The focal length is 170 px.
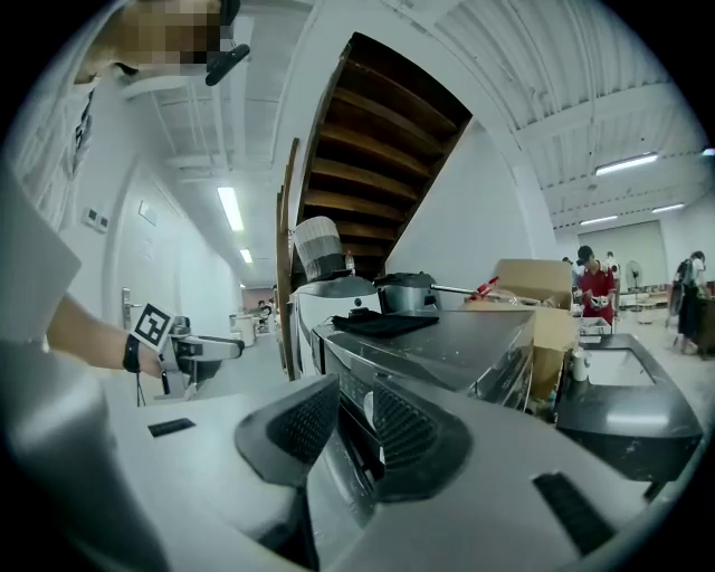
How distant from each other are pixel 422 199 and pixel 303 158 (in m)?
1.294

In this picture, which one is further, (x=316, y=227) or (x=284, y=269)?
(x=284, y=269)

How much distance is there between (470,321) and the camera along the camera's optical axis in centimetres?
43.6

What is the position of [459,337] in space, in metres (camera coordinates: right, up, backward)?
(0.209, -0.097, -0.308)

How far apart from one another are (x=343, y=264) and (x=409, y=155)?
125.7 cm

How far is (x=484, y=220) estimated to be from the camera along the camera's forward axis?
1.234 meters

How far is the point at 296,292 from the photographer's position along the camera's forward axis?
1.151 metres

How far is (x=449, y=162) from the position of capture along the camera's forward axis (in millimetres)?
1340

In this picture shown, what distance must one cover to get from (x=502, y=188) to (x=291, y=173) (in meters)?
1.940

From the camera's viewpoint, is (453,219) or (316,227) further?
(453,219)

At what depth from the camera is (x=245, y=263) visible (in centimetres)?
374.1

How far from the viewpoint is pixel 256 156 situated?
127.4 centimetres

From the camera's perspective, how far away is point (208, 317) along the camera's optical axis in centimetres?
224.4

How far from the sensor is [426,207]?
1.674 metres

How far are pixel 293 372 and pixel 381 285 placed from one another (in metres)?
1.459

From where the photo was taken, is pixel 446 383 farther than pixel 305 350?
No

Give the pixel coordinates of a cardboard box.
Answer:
[537, 278]

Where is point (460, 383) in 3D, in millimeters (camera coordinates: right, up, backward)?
(111, -100, -151)
